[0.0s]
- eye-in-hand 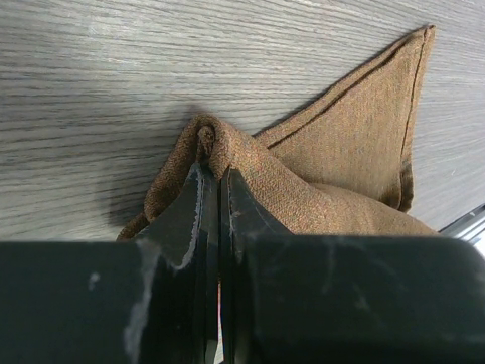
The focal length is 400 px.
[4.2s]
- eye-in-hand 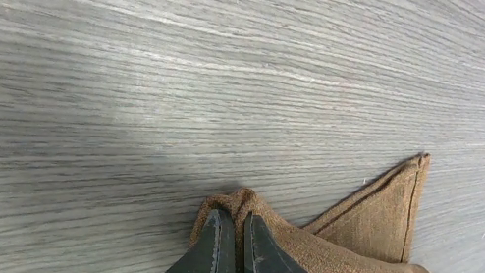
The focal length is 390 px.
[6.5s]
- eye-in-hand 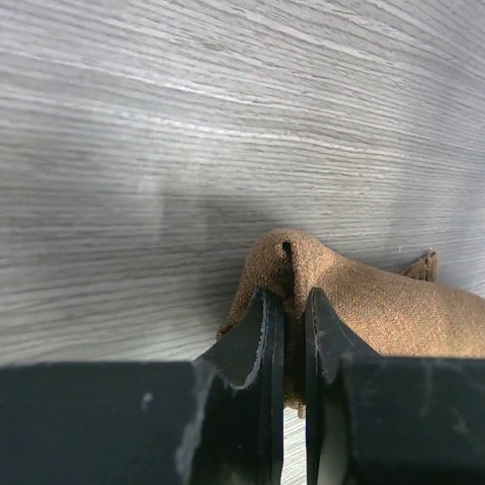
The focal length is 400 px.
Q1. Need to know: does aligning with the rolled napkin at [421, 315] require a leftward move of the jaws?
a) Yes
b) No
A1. b

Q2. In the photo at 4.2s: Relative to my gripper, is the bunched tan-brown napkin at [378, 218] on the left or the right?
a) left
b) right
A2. b

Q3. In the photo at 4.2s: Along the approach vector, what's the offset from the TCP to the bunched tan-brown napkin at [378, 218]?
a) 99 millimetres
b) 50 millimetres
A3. b

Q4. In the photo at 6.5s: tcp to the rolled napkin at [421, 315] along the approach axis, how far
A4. 10 millimetres

